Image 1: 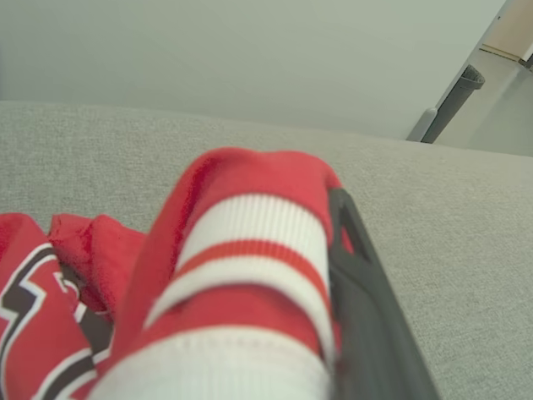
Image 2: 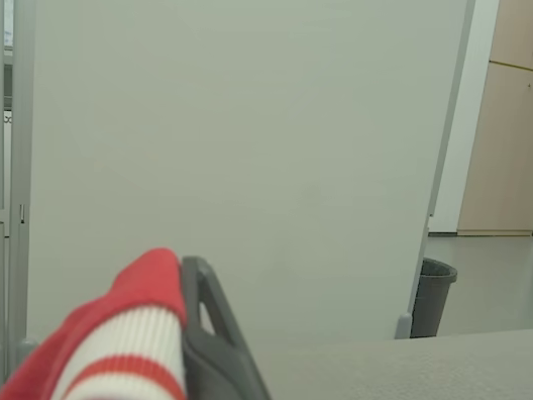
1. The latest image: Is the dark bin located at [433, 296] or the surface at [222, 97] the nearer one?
The surface at [222, 97] sits closer.
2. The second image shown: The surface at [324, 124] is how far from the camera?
Estimated at 114.6 cm.
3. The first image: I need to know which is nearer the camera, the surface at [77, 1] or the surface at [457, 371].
The surface at [457, 371].
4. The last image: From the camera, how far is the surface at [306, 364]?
Around 63.3 cm.
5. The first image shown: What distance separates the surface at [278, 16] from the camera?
It's roughly 70.7 cm from the lens.
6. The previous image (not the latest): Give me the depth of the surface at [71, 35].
Approximately 61.4 cm.
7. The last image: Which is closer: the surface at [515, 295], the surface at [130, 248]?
I'd say the surface at [130, 248].
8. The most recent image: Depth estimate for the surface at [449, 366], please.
70.2 cm.
